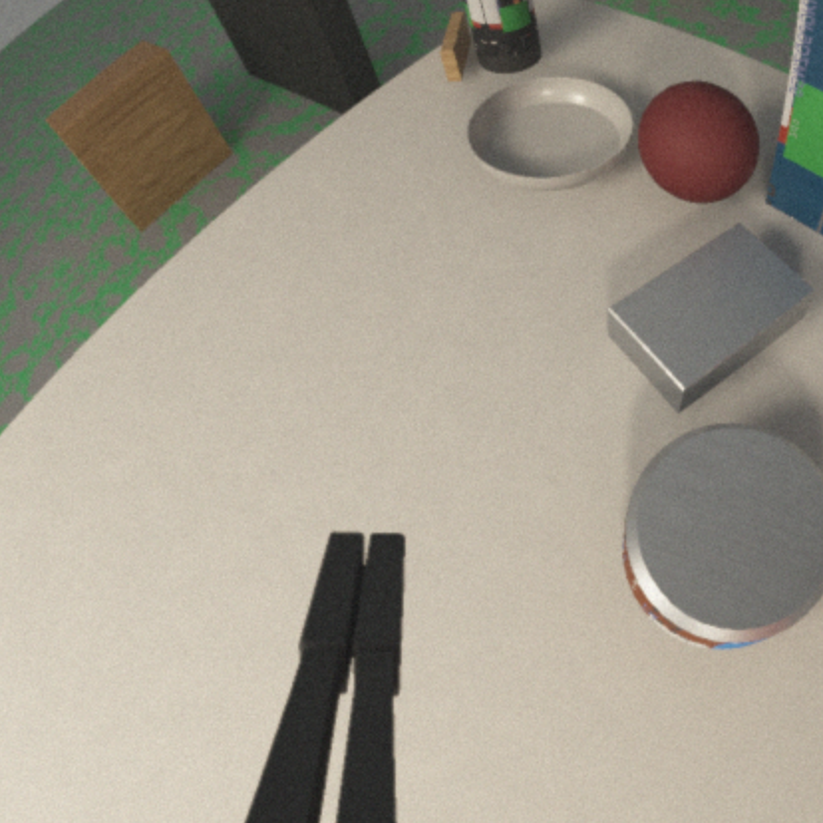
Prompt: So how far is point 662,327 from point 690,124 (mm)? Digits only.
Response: 104

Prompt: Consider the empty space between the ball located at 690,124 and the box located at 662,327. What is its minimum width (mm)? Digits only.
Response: 19

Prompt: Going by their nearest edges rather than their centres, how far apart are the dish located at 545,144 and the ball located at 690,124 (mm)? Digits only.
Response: 11

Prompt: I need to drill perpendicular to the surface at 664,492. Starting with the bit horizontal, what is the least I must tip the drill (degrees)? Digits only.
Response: 90

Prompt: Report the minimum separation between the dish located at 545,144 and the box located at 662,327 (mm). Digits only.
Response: 80

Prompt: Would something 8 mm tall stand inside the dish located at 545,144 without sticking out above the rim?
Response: yes

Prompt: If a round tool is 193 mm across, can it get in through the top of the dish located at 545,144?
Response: no

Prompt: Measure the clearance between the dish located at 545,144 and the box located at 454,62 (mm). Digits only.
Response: 53

